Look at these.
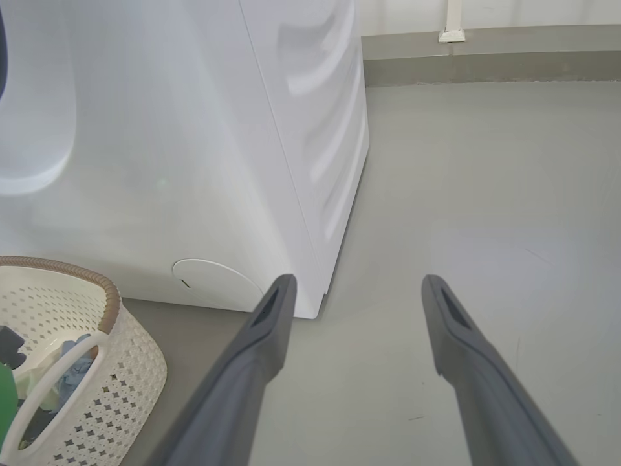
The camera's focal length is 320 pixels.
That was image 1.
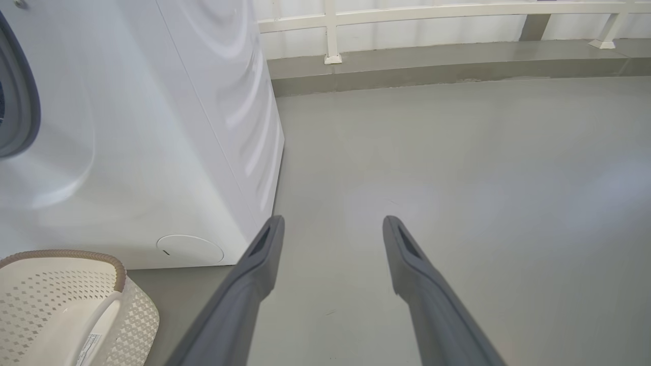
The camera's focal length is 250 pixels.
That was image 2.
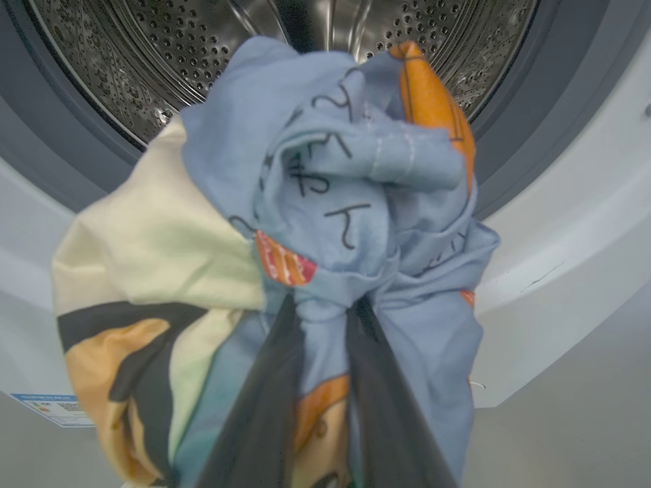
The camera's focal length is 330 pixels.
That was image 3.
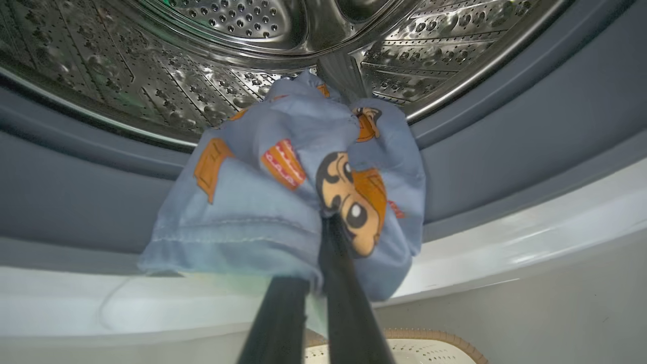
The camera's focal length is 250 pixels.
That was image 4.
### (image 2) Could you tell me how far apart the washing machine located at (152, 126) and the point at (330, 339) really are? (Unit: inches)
Approx. 14.2 in.

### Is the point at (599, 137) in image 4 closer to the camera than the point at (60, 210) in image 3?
Yes.

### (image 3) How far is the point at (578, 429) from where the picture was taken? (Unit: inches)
Approx. 17.5 in.

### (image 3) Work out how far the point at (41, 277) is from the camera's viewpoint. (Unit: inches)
Approx. 7.6 in.

